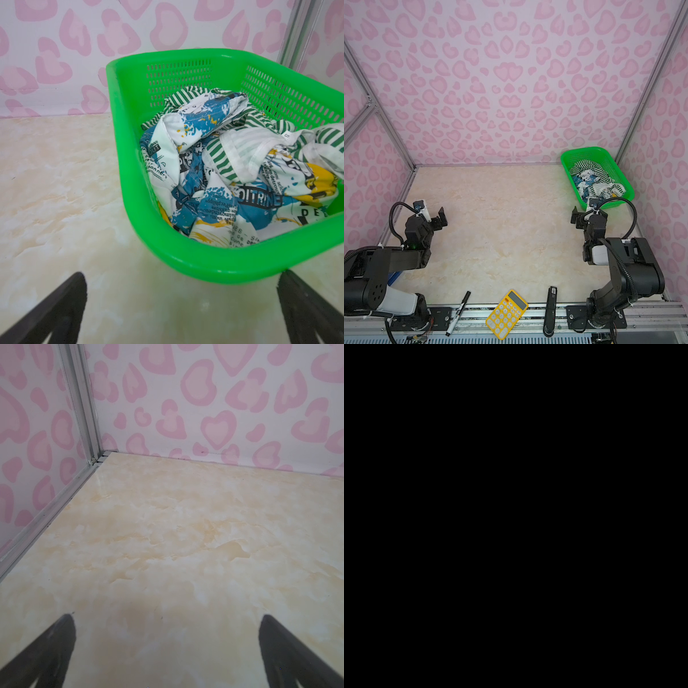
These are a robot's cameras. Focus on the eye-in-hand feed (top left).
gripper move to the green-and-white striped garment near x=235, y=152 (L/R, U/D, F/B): Right: 0.060 m, up: 0.011 m and forward: 0.130 m
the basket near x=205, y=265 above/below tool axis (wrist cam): Up: 0.011 m
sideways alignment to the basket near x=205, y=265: Right: 0.012 m
